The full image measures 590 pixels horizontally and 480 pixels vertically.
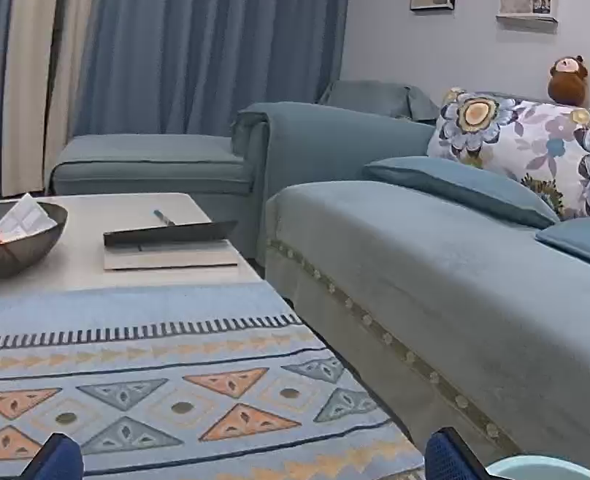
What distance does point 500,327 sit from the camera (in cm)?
67.8

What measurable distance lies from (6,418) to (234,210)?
1.38m

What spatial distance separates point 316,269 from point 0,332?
0.90 meters

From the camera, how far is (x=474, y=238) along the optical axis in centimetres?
93.0

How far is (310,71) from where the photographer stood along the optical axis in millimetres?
2684

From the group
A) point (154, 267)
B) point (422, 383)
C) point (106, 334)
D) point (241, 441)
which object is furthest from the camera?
point (422, 383)

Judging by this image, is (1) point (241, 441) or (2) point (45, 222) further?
(2) point (45, 222)

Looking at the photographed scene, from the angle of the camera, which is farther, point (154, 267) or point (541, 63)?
point (541, 63)

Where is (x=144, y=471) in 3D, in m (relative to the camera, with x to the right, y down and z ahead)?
(-0.106, 0.162, 0.275)

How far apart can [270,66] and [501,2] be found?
4.659 feet

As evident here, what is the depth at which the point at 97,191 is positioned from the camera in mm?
1418

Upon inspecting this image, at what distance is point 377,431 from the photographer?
357 millimetres

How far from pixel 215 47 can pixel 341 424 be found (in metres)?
2.48

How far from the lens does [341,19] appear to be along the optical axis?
2659 millimetres

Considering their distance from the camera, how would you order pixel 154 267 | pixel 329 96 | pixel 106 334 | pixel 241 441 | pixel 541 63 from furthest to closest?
pixel 329 96 > pixel 541 63 > pixel 154 267 > pixel 106 334 > pixel 241 441

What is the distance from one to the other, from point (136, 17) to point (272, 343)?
2346 millimetres

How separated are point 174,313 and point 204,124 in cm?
219.1

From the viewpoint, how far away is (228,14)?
2.38 m

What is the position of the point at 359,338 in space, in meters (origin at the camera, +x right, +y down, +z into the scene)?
(0.156, 0.231, 1.049)

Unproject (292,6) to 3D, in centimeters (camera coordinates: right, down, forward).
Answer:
(1.3, -144.3, 251.2)

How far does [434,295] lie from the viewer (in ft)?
2.69

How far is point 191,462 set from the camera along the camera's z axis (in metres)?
0.29

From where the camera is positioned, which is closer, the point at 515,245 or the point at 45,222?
the point at 45,222
